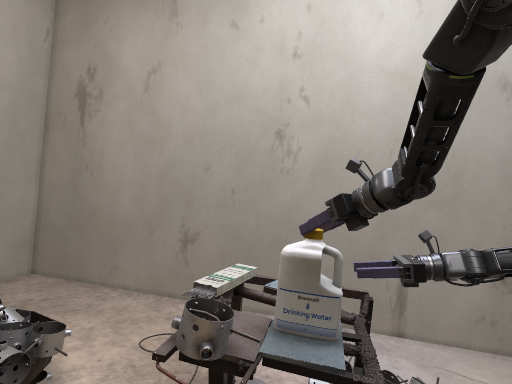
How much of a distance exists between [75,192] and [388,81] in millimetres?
2630

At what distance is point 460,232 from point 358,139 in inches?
35.78

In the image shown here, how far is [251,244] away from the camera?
7.847 ft

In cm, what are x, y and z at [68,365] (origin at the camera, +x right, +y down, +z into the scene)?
(-89.2, 82.5, 151.0)

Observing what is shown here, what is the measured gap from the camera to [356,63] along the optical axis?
2255 millimetres

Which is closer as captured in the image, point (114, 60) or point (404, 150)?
point (404, 150)

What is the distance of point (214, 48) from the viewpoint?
2.47m

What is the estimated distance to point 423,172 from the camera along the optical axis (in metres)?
0.53

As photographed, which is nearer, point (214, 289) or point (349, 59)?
point (214, 289)

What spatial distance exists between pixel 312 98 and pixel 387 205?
1.86 meters

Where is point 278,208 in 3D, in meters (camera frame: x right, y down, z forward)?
(0.167, 0.122, 2.354)

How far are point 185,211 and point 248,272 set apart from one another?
4.735ft

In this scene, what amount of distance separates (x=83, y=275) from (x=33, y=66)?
5.873 feet

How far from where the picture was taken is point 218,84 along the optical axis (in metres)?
2.46

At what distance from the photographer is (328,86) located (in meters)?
2.29

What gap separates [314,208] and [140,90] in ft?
5.55

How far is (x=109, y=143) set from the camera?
2651 mm

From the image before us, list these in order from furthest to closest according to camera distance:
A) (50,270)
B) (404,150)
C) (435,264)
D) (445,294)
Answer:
1. (50,270)
2. (445,294)
3. (435,264)
4. (404,150)

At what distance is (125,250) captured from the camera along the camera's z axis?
2607 millimetres

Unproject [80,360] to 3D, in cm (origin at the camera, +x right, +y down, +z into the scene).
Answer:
(-86.2, 82.7, 156.0)

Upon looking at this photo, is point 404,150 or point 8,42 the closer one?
point 404,150

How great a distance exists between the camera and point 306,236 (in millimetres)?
750

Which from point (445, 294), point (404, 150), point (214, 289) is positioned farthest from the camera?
point (445, 294)
